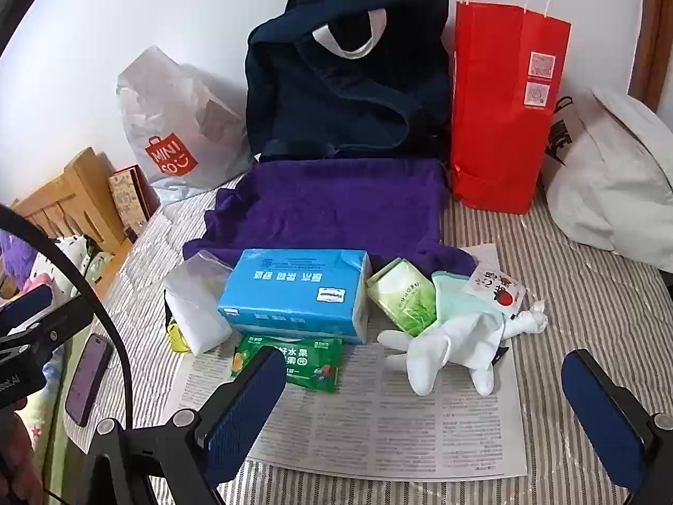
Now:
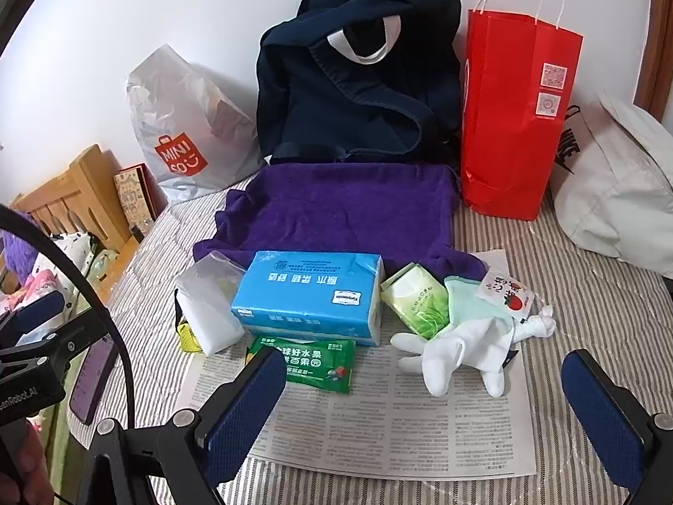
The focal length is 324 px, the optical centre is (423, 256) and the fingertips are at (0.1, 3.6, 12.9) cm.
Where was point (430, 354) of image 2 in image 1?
[415, 352]
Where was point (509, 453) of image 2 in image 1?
[498, 454]
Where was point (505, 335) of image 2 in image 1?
[495, 332]
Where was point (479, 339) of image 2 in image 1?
[466, 336]
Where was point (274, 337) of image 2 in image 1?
[262, 336]
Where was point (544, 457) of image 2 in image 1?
[536, 457]
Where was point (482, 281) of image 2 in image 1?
[471, 276]
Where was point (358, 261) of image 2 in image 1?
[343, 258]
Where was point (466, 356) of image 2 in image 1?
[453, 354]
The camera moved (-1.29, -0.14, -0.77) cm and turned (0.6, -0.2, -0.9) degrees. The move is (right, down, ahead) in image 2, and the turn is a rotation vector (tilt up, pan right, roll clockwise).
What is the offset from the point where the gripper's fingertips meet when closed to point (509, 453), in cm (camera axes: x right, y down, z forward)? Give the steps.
Same point in image 1: (498, 454)
Lens distortion: too large to triangulate
Estimated depth ≈ 24.3 cm
Right of the camera ≈ 7.6 cm
Down from the camera ≈ 17.6 cm
From the fingertips = (right, down, depth) - fingertips = (7.6, 17.6, 24.3) - (0.1, 3.6, 12.9) = (7.5, 14.0, 11.4) cm
Between the fingers? no
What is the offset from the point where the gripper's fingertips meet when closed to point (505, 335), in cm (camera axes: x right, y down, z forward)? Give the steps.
Same point in image 1: (495, 332)
Lens distortion: too large to triangulate
Estimated depth ≈ 31.8 cm
Right of the camera ≈ 8.4 cm
Down from the camera ≈ 8.1 cm
From the fingertips = (right, down, depth) - fingertips = (8.4, 8.1, 31.8) - (0.1, 3.6, 12.9) = (8.3, 4.5, 18.9) cm
Between the fingers? no
